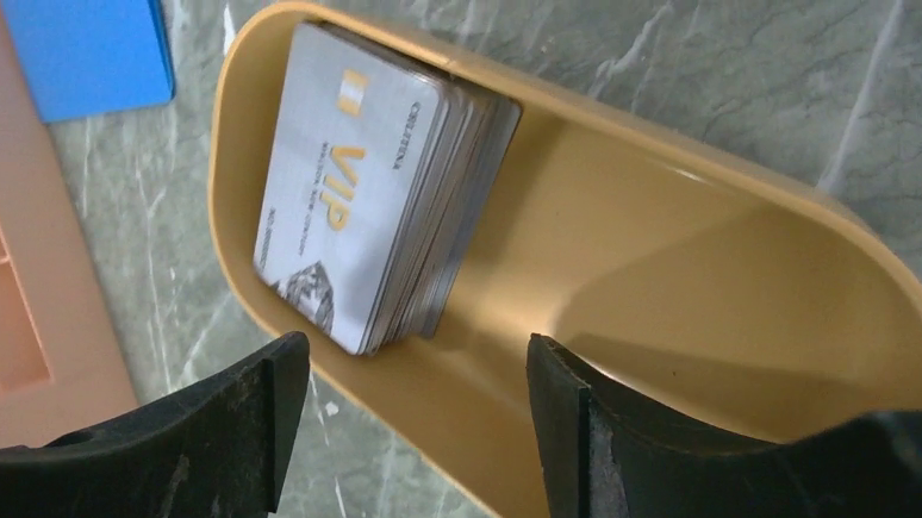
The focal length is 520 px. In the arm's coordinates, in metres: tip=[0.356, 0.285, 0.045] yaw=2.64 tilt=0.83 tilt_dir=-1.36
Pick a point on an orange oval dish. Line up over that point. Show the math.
Orange oval dish: at (660, 239)
Where the gripper would land: (472, 320)
Gap right in the picture ≈ 0.056 m
Gap up in the picture ≈ 0.033 m
Picture right, in the arm's axes = (cos(yaw), sin(yaw)) = (cos(2.64), sin(2.64)) = (-0.877, 0.481)
Picture up, in the arm's axes = (-sin(yaw), cos(yaw)) = (-0.481, -0.877)
Move = gap right × picture right + gap up × picture up = 0.056 × (-0.877, 0.481) + 0.033 × (-0.481, -0.877) = (-0.065, -0.002) m
Target = tip + move = (0.356, 0.285) + (-0.065, -0.002) = (0.291, 0.283) m
Distance to move = √((-0.065)² + (-0.002)²) = 0.065 m
Lined up to begin with (within 0.02 m)? 0.065 ≥ 0.02, so no
